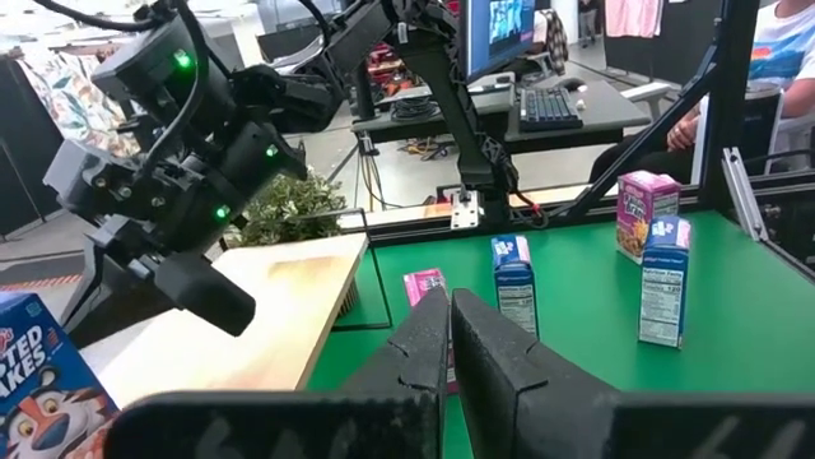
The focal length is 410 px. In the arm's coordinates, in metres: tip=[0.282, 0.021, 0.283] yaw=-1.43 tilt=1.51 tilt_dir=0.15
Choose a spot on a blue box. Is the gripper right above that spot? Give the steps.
Blue box: at (666, 253)
Going straight down, the gripper lands: below the image
Gap right in the image ≈ 0.214 m
Gap up in the image ≈ 0.271 m
Image right, in the arm's axes = (cos(yaw), sin(yaw)) = (cos(-1.43), sin(-1.43)) = (0.140, -0.990)
Image up, in the arm's axes = (-sin(yaw), cos(yaw)) = (0.990, 0.140)
Move = gap right × image right + gap up × image up = 0.214 × (0.140, -0.990) + 0.271 × (0.990, 0.140) = (0.298, -0.174) m
Target = tip + move = (0.282, 0.021) + (0.298, -0.174) = (0.580, -0.153) m
Distance to move = √(0.298² + (-0.174)²) = 0.345 m
Lined up (within 0.02 m)? 0.345 ≥ 0.02, so no
